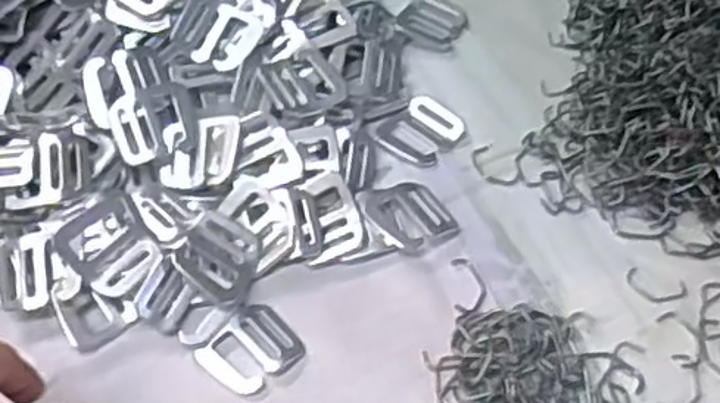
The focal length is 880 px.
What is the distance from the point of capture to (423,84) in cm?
55.2

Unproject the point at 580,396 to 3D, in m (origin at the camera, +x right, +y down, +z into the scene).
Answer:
(0.110, 0.097, 0.443)

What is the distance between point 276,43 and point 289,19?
16 millimetres

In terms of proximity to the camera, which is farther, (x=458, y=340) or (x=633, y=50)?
(x=633, y=50)

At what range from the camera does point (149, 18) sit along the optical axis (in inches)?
19.30

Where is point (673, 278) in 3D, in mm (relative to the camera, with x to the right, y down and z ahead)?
(171, 42, 490)

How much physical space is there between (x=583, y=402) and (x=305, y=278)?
153 millimetres

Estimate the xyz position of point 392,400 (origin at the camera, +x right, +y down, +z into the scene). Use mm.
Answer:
(16, 99, 438)

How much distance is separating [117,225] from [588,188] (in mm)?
265

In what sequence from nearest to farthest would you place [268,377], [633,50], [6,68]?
[268,377] < [6,68] < [633,50]

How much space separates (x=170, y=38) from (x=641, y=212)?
0.934ft

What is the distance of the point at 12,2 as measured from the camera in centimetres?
48.3

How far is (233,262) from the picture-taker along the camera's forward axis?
45.6 cm

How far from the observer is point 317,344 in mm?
449

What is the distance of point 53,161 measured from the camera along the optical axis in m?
0.45

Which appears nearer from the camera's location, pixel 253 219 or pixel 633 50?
pixel 253 219

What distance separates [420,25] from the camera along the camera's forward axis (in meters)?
0.58

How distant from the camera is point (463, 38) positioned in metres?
0.58

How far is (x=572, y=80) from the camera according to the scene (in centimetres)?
55.4

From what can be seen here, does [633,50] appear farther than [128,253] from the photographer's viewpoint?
Yes

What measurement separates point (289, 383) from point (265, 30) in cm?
20.6

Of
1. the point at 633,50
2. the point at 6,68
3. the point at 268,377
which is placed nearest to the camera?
the point at 268,377

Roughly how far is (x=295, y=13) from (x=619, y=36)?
8.03 inches
